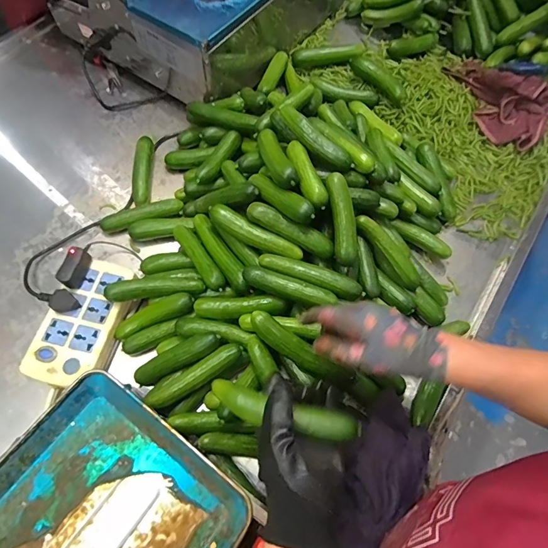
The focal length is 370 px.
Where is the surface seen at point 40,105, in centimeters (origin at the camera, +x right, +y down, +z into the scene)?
(-45.0, -32.5, 70.9)

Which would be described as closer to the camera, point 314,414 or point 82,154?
point 314,414

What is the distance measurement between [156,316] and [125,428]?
0.168 metres

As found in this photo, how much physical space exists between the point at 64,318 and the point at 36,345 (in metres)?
0.047

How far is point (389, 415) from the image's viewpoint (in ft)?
1.552

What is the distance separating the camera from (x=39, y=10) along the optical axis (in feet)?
2.469

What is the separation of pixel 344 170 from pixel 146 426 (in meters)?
0.411

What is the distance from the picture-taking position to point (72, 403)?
403 mm

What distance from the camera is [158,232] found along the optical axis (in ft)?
1.921

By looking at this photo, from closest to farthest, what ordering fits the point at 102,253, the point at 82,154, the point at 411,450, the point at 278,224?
the point at 411,450 → the point at 278,224 → the point at 102,253 → the point at 82,154

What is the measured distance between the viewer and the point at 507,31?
0.776 m

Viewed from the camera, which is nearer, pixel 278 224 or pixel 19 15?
pixel 278 224

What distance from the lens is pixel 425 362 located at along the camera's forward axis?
1.174 ft

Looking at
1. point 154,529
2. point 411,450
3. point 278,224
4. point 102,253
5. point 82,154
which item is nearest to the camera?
point 154,529

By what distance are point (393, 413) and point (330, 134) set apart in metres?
0.399

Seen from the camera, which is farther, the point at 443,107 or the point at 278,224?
the point at 443,107

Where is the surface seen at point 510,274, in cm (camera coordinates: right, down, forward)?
(36.9, 0.0, 57.4)

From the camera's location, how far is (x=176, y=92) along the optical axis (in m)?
0.710

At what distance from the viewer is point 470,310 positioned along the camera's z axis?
1.868ft

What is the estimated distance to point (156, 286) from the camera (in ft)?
1.703

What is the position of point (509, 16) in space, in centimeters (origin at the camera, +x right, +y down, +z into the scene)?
(50.9, -55.5, 79.3)

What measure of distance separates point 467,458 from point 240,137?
121.6cm

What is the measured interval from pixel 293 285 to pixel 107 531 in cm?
33.0
